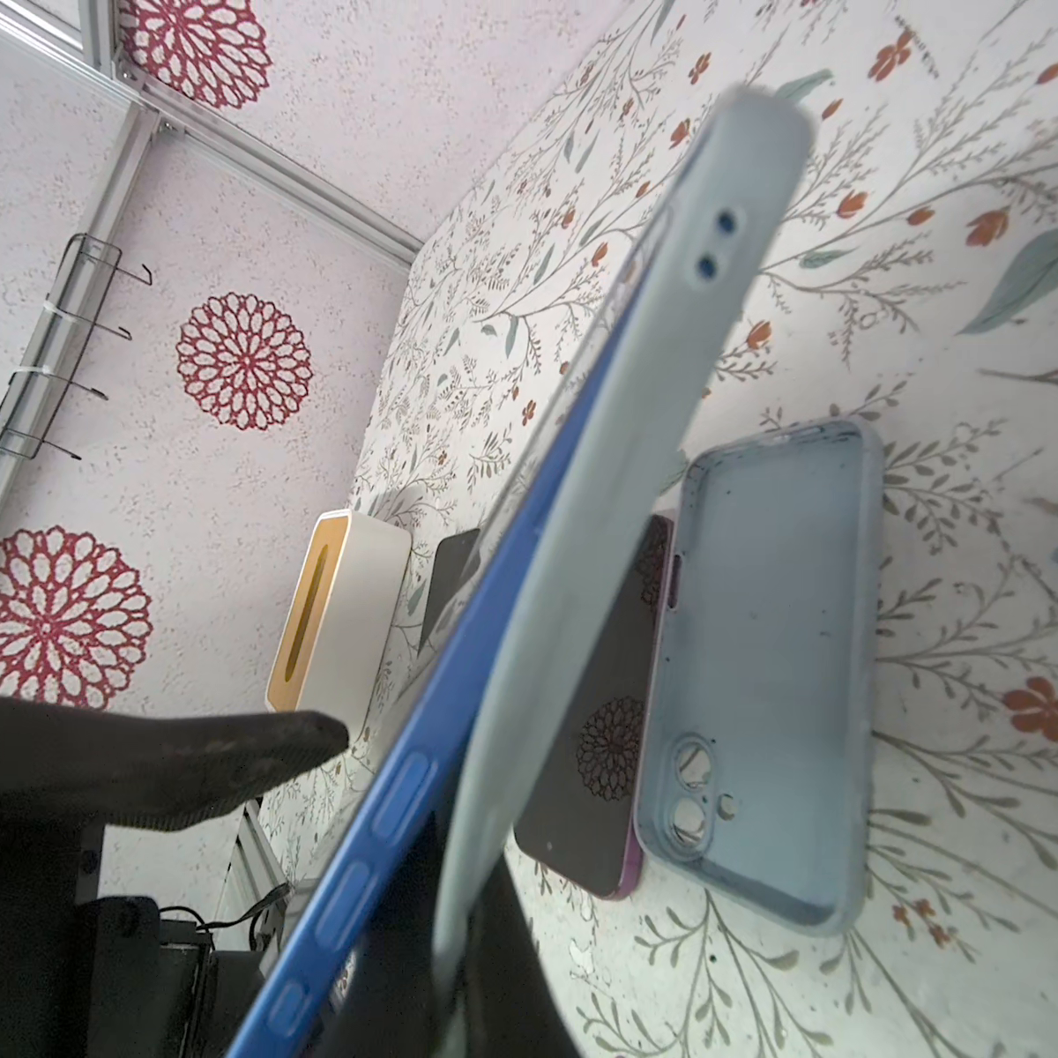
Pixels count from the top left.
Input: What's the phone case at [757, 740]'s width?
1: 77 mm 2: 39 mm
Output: 1: 77 mm
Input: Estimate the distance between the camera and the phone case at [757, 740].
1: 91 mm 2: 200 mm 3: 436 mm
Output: 2: 200 mm
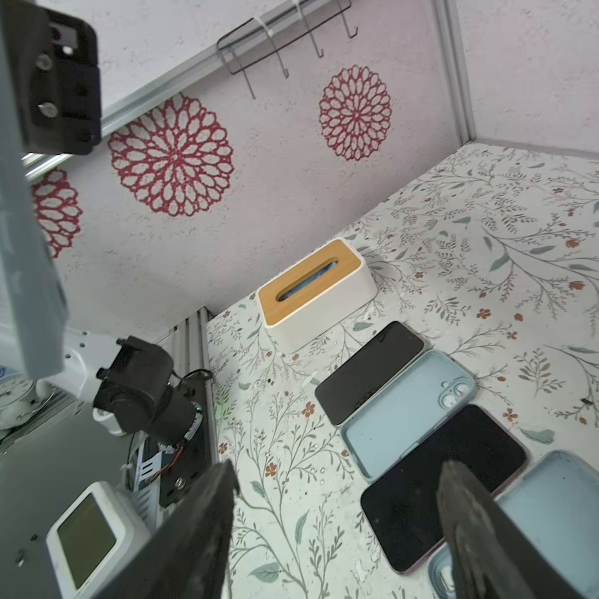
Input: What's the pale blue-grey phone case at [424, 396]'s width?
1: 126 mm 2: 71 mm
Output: 2: 71 mm
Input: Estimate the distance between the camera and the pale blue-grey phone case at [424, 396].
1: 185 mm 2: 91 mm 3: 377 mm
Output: 3: 377 mm
